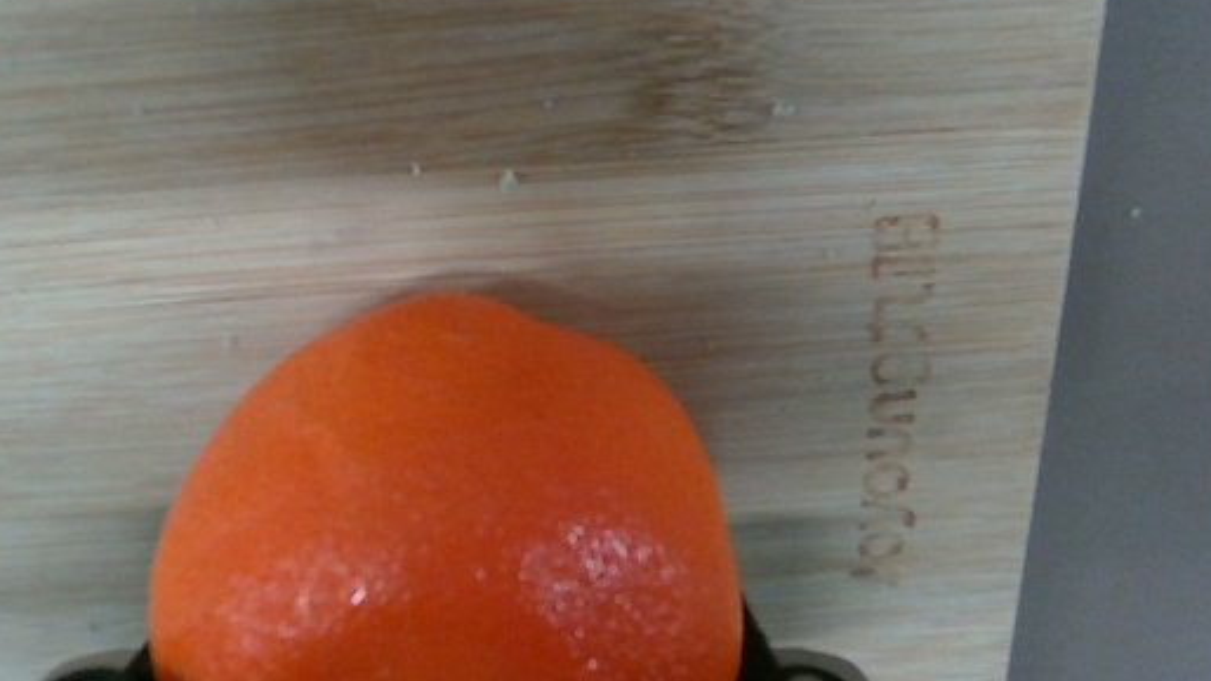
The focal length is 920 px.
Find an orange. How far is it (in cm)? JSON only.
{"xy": [444, 564], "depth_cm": 9.8}
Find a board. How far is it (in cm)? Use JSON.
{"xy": [649, 3], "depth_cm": 12.3}
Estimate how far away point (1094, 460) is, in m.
0.163
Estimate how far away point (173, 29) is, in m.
0.124
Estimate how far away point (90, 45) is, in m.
0.125
